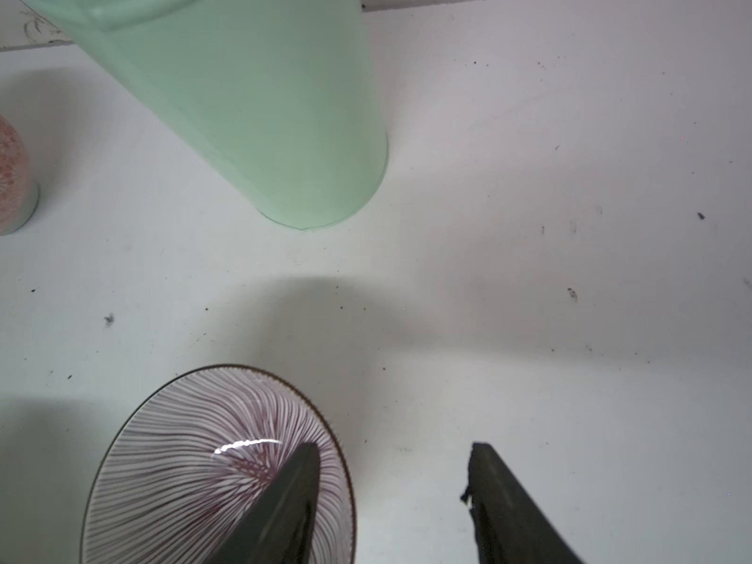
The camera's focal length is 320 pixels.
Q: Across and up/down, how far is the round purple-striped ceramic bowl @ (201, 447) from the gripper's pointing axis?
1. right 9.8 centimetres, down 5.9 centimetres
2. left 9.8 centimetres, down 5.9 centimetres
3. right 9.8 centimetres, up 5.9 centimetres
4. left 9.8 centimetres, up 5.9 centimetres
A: 2.
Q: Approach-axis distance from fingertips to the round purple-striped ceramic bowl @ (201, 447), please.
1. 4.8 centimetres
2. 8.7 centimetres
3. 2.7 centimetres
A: 1.
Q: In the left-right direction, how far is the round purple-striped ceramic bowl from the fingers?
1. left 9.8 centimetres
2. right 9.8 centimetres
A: 1.
